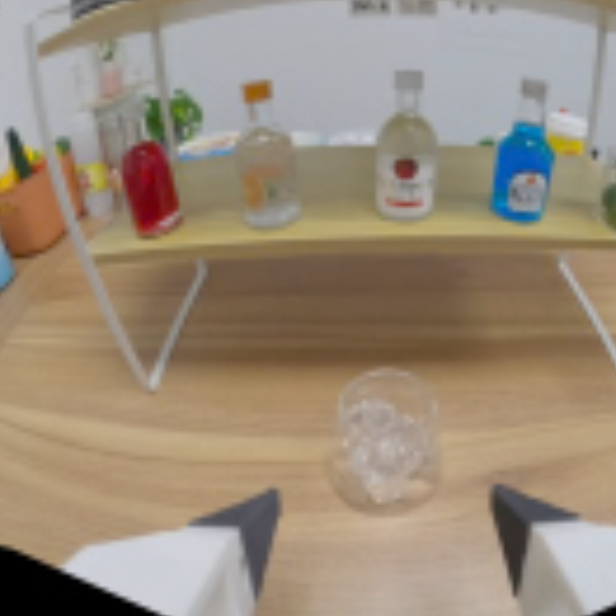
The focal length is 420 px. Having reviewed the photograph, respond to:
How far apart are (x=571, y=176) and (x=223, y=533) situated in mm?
393

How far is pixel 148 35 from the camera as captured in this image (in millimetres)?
1494

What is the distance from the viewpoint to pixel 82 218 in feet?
2.501

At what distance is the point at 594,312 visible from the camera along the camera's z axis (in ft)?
1.278

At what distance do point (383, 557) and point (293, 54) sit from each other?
203.6cm

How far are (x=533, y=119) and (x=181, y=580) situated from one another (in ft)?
0.944

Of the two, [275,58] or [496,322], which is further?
[275,58]

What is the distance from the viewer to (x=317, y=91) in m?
1.833

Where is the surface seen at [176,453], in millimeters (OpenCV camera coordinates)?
(-117, 124, 327)

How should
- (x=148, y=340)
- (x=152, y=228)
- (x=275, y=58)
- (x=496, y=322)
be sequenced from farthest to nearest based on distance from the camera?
(x=275, y=58) → (x=148, y=340) → (x=496, y=322) → (x=152, y=228)

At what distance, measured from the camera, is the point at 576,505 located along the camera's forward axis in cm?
23.6

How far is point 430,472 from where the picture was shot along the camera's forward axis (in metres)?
0.259

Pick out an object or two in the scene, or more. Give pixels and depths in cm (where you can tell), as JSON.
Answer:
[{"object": "orange cap", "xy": [256, 91], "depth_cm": 22.3}, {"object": "red bottle", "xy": [152, 185], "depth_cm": 26.6}, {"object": "red label", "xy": [406, 152], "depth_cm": 23.1}, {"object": "white wire shelf", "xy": [185, 312]}, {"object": "blue bottle", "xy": [524, 162], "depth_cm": 22.4}]

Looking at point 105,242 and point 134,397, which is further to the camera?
point 134,397

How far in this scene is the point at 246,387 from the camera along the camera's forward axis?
37.8 cm

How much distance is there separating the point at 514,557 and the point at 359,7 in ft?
6.769

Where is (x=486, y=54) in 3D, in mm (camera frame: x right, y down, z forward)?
(815, -1245, 1575)

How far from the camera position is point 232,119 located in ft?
6.451
